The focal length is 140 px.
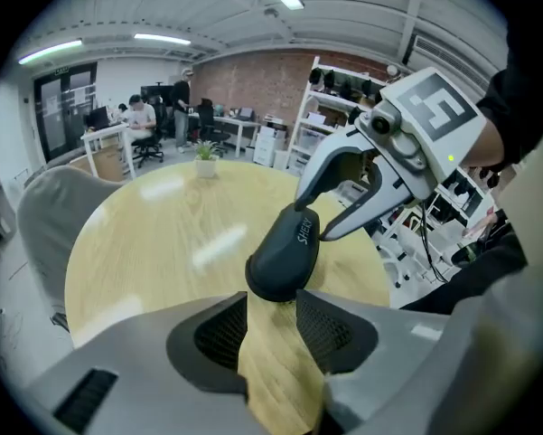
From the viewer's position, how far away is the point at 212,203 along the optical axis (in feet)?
0.835

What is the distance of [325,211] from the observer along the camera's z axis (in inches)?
13.48

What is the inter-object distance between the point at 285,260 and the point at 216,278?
0.087m

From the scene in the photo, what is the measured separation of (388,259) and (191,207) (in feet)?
5.965

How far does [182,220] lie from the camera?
202 mm

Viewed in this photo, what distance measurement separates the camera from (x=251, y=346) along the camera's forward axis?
10.4 centimetres

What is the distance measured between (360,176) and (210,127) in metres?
2.945

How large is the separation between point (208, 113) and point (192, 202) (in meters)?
3.176

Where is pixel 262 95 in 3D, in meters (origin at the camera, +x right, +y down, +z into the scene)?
(-0.208, -2.735, 2.483)

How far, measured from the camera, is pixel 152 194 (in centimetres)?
22.9

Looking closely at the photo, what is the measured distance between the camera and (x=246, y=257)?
183 mm

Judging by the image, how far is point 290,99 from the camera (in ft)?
7.450

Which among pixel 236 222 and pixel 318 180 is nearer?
pixel 318 180

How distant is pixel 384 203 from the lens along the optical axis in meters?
0.106

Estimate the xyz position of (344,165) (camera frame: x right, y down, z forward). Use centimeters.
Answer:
(8.7, -6.3, 14.6)

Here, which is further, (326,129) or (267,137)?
(267,137)

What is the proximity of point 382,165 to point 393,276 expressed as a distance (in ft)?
6.113

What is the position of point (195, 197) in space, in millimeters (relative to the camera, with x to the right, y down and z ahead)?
(-152, -41, 254)

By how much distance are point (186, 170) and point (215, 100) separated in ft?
14.791

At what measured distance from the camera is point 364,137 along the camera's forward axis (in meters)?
0.112

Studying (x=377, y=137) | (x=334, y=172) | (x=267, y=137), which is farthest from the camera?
(x=267, y=137)

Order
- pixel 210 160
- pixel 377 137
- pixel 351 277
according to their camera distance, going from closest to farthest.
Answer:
pixel 377 137 < pixel 351 277 < pixel 210 160

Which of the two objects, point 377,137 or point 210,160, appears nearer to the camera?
point 377,137
